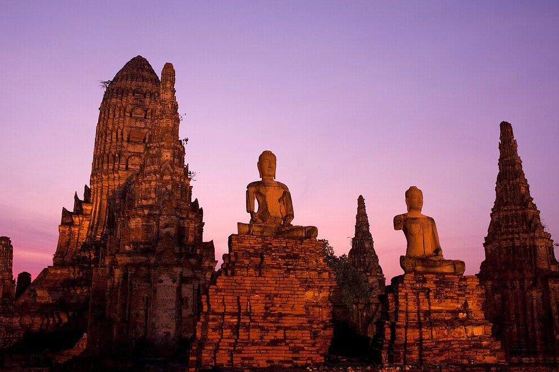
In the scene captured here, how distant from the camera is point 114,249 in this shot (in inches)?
1276

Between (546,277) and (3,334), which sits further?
(3,334)

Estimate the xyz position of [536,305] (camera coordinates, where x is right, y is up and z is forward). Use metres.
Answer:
(12.07, -5.63, 26.38)

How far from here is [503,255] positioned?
2825 cm

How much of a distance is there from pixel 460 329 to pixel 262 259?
15.6ft

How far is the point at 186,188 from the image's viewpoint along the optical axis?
31.6 metres

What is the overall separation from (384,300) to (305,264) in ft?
7.04

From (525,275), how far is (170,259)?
16904mm

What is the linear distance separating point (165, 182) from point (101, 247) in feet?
39.9

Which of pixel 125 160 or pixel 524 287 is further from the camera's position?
pixel 125 160

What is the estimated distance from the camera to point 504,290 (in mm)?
27371

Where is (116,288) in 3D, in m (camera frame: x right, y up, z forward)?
(-8.15, -5.13, 27.90)

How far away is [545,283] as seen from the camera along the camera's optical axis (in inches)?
1044

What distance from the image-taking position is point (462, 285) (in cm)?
1291

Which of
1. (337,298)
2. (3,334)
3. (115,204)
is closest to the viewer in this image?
(337,298)

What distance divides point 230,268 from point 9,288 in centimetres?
2644

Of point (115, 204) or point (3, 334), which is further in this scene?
point (115, 204)

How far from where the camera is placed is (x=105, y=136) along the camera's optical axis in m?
50.1

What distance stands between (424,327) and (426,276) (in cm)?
115

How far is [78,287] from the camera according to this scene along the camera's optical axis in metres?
42.3

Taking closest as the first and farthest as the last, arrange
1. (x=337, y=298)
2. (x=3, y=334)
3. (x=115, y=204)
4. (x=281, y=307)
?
(x=281, y=307)
(x=337, y=298)
(x=3, y=334)
(x=115, y=204)

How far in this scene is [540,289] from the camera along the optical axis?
26542mm

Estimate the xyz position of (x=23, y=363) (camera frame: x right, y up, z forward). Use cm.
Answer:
(-1075, -748, 2336)
